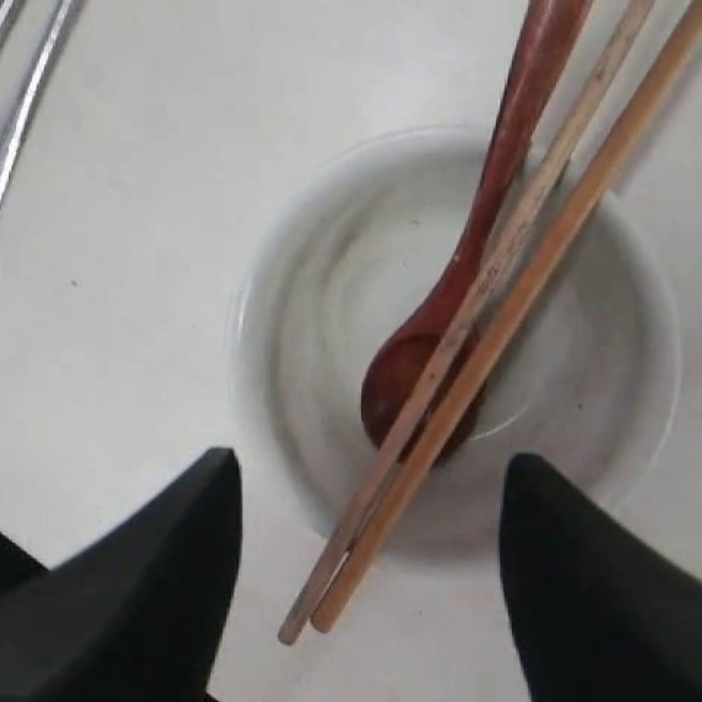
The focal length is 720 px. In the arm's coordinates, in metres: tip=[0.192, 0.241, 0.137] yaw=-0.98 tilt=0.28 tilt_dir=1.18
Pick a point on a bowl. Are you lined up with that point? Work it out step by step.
Bowl: pixel (582, 388)
Where the gripper would land: (401, 404)
Offset right in the image ≈ 0.056 m
Offset up in the image ≈ -0.001 m
Image right, in the arm's axes = (cos(yaw), sin(yaw)) = (cos(-0.98), sin(-0.98)) = (0.557, -0.830)
Image up, in the arm's axes = (-sin(yaw), cos(yaw)) = (0.830, 0.557)
Move = offset right * image right + offset up * image up = 0.056 * (0.557, -0.830) + (-0.001) * (0.830, 0.557) = (0.030, -0.047) m
Target = tip + move = (0.192, 0.241) + (0.030, -0.047) = (0.222, 0.194) m
Distance to move = sqrt(0.030^2 + (-0.047)^2) = 0.056 m
Lined up (within 0.02 m)? 0.056 >= 0.02, so no
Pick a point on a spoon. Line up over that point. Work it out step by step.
Spoon: pixel (553, 22)
Where the gripper would land: (401, 404)
Offset right in the image ≈ 0.035 m
Offset up in the image ≈ 0.098 m
Image right, in the arm's axes = (cos(yaw), sin(yaw)) = (cos(-0.98), sin(-0.98)) = (0.557, -0.830)
Image up, in the arm's axes = (-sin(yaw), cos(yaw)) = (0.830, 0.557)
Move = offset right * image right + offset up * image up = 0.035 * (0.557, -0.830) + 0.098 * (0.830, 0.557) = (0.101, 0.026) m
Target = tip + move = (0.192, 0.241) + (0.101, 0.026) = (0.293, 0.267) m
Distance to move = sqrt(0.101^2 + 0.026^2) = 0.104 m
Already lined up (within 0.02 m)? 0.104 >= 0.02, so no
